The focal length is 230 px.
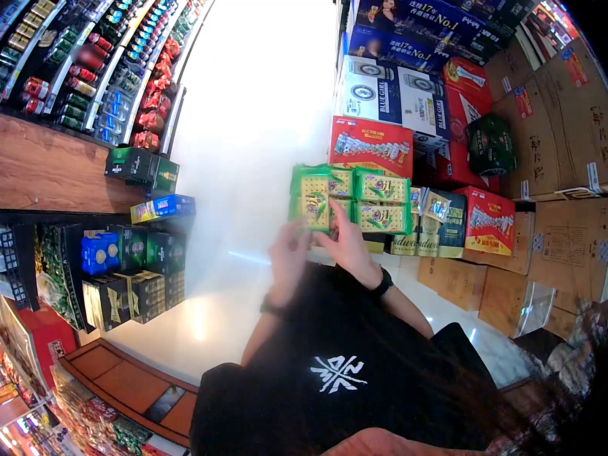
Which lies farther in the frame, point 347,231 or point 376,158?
point 376,158

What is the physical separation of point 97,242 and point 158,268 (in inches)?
19.26

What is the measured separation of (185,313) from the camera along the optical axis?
1.582 metres

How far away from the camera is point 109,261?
2.941 ft

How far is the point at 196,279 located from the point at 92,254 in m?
0.840

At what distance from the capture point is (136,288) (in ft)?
3.313

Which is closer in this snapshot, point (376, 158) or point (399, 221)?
point (399, 221)

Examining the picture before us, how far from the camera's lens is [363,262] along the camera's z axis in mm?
422

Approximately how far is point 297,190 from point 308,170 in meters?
0.051

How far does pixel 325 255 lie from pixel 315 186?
0.470 ft

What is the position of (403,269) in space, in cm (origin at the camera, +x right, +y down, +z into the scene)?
(64.9, 26.7, 141.3)

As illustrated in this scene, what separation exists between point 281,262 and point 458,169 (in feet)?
2.396

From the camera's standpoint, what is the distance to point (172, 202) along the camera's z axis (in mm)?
1241

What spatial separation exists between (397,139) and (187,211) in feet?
4.379

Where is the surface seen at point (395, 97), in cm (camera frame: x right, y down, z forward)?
(32.9, -45.3, 68.2)

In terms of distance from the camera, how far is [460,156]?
0.711 metres

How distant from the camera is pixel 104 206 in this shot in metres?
1.105

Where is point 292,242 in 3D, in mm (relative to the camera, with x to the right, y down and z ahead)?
(-23, 29, 457)

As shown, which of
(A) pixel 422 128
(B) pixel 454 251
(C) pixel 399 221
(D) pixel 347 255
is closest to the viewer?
(D) pixel 347 255

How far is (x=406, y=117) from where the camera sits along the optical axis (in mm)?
681

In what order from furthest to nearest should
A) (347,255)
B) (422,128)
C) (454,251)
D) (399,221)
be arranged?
(422,128)
(454,251)
(399,221)
(347,255)

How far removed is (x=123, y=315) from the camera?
0.897 m
